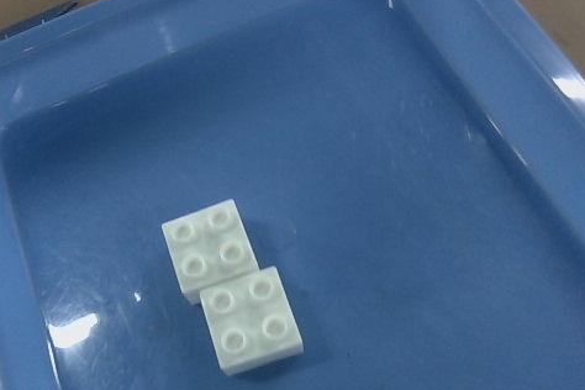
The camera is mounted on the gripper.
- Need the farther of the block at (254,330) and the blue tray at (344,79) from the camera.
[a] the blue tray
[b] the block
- a
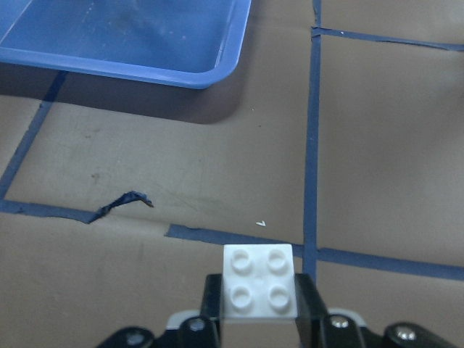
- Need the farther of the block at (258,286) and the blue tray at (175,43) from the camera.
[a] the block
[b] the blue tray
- b
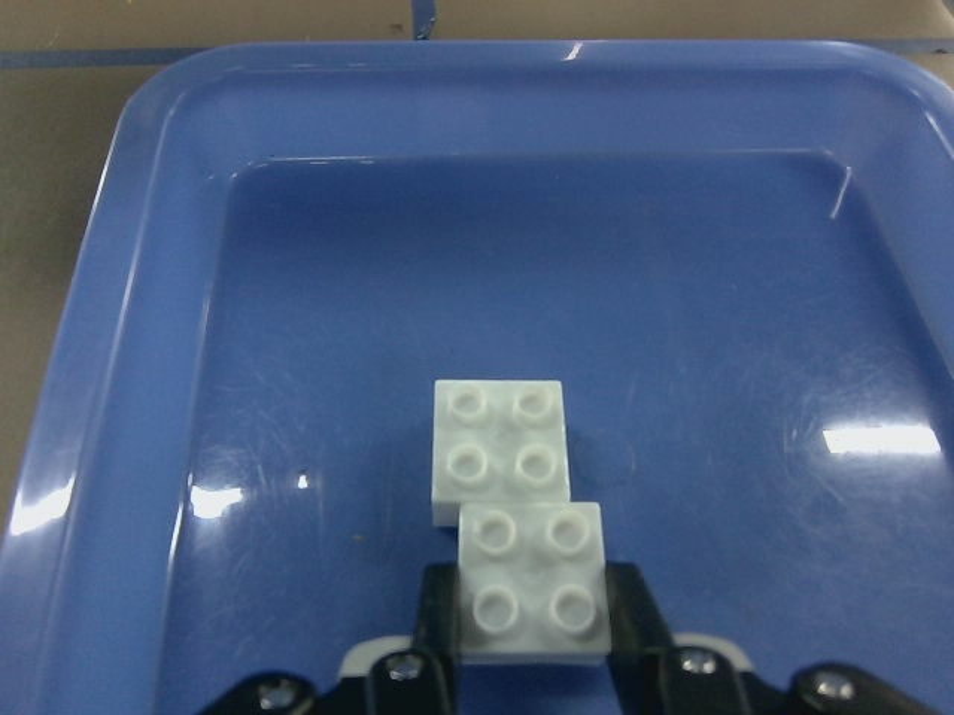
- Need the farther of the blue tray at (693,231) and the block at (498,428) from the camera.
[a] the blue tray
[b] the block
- a
